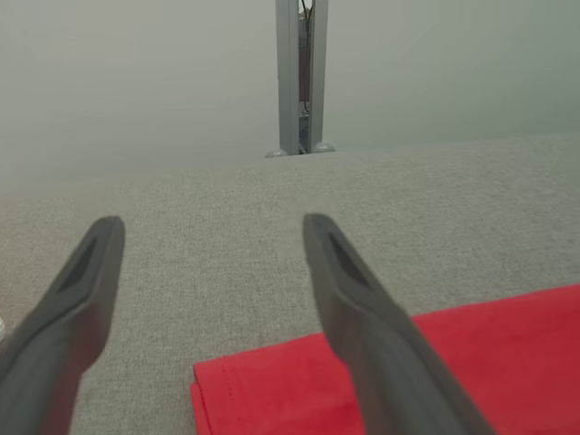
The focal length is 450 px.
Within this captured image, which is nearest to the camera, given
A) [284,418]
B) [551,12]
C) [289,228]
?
[284,418]

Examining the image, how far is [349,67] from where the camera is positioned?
2.190 ft

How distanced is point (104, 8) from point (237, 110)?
23.4 cm

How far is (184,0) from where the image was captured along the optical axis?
0.573 meters

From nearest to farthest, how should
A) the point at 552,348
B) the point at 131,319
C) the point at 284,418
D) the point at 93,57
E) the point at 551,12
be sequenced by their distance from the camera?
the point at 284,418 → the point at 552,348 → the point at 131,319 → the point at 93,57 → the point at 551,12

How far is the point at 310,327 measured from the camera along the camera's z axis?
239 millimetres

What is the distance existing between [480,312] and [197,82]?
522 millimetres

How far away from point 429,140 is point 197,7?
1.359ft

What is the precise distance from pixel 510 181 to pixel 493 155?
0.059m

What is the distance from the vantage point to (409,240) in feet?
0.978

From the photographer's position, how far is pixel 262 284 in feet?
0.867

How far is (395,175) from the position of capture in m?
0.384

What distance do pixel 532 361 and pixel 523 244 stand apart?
0.329ft

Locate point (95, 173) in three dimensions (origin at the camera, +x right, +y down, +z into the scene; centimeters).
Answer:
(-31.6, -7.2, 69.4)

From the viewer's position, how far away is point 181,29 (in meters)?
0.593

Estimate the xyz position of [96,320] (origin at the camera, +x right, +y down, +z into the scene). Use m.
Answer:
(-0.034, 0.018, 0.076)

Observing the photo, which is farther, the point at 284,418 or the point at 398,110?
the point at 398,110

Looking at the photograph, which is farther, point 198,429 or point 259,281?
point 259,281

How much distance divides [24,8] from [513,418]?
67.4cm

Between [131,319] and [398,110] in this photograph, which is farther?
[398,110]

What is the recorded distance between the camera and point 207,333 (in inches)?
9.26

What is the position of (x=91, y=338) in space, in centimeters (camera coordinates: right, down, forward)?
(-3.5, 2.1, 7.6)

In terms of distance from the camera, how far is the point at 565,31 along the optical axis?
26.48 inches
